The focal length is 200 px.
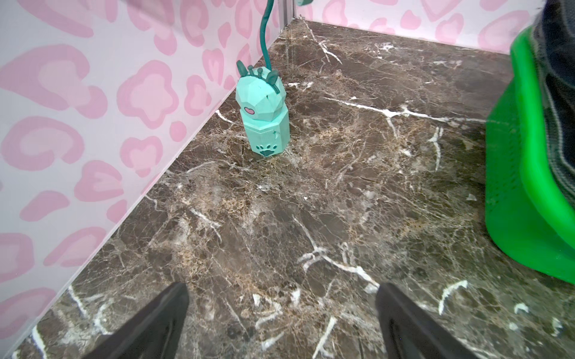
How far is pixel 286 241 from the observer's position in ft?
0.751

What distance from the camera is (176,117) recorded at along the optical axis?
34.7cm

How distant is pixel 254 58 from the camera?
1.437ft

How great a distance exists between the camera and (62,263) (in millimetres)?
267

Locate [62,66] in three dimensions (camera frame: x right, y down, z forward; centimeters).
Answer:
(-23.3, -11.1, 21.3)

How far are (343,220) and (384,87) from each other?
0.232 m

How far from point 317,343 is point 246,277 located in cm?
8.8

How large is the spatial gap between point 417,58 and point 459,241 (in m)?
0.307

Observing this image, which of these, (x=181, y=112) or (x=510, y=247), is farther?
(x=181, y=112)

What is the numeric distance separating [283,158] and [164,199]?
0.555 feet

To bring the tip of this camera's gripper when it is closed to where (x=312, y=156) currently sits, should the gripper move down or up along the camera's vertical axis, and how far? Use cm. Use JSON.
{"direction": "up", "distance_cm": 7.9}

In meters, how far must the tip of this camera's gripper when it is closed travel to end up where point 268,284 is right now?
0.127

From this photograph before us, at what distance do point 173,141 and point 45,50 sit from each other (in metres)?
0.173

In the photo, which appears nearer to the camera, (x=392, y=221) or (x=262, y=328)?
(x=262, y=328)

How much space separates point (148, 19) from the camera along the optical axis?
0.267m

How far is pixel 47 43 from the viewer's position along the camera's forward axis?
19.9 cm

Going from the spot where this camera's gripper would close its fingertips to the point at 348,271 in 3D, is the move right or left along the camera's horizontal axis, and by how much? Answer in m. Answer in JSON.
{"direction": "right", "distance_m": 0.069}

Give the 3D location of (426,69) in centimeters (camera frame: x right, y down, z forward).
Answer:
(24.5, -17.4, 34.1)

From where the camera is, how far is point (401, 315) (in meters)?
0.080

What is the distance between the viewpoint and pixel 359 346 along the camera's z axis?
17.9cm

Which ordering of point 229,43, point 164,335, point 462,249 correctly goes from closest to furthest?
point 164,335, point 462,249, point 229,43

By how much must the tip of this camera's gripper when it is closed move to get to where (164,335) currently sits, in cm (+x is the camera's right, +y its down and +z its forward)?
(-4.5, 0.6, -1.8)

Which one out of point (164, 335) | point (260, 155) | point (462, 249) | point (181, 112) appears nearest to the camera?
point (164, 335)

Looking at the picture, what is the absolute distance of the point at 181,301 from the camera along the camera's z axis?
0.088 m

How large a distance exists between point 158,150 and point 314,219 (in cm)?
28.1

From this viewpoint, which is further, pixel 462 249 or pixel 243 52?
pixel 243 52

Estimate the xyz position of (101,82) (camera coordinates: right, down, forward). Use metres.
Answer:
(-0.221, -0.111, 0.246)
